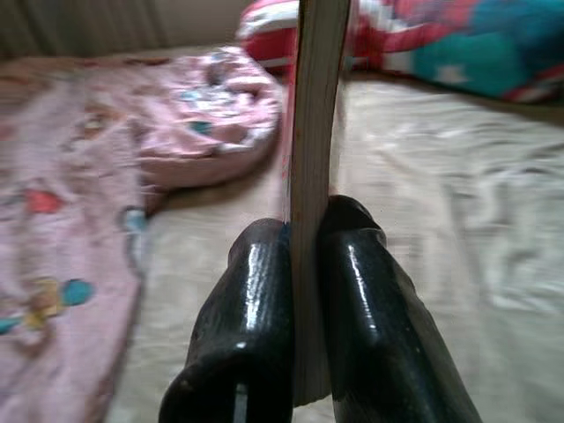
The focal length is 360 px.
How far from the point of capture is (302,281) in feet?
0.253

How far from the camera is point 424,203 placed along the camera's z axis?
23.16 inches

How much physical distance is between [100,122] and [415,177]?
76.1cm

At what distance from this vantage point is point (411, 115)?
2.695ft

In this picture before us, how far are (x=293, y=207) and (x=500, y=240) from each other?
0.543 meters

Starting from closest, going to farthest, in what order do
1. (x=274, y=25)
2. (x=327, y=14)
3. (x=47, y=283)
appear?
1. (x=327, y=14)
2. (x=47, y=283)
3. (x=274, y=25)

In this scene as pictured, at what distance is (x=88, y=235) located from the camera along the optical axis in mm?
546

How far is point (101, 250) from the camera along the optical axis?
52.2 cm

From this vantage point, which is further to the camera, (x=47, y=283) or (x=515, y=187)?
(x=515, y=187)

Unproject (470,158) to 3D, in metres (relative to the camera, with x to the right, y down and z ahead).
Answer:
(0.374, -0.096, 0.686)

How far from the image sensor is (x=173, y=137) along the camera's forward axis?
0.700 meters

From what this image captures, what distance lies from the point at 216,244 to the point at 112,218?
167 millimetres

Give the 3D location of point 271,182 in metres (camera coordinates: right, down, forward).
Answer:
(-0.015, -0.047, 0.680)

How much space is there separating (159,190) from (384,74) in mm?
692

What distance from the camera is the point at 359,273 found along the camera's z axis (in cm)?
6.5

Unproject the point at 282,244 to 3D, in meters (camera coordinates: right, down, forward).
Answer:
(0.001, 0.008, 0.072)

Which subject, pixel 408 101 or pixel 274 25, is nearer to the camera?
pixel 408 101

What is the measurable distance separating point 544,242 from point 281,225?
1.885 ft

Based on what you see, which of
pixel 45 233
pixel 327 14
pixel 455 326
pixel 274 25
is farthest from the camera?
pixel 274 25

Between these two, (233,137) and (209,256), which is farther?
(233,137)

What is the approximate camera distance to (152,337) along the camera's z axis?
17.63 inches

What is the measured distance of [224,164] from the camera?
26.21 inches

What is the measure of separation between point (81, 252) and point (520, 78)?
0.937 m
